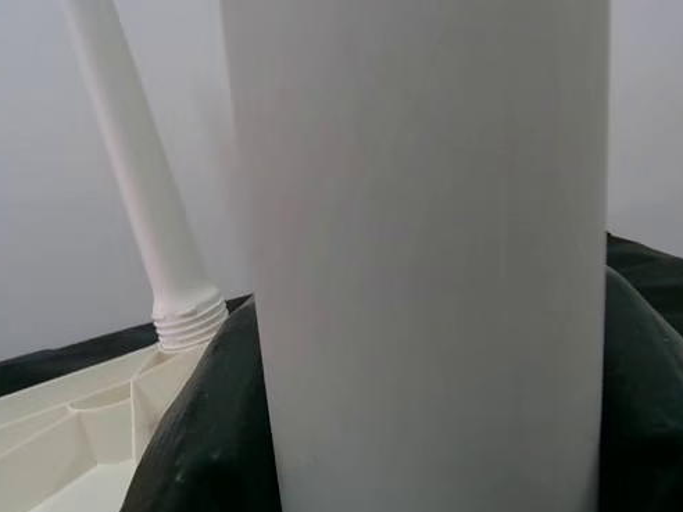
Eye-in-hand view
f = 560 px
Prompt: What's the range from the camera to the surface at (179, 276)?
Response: 35.6 centimeters.

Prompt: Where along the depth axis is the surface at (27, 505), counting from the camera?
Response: 27.9 centimeters.

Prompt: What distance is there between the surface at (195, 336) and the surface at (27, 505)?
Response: 11.7 centimeters.

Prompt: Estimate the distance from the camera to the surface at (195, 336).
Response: 35.1 centimeters.

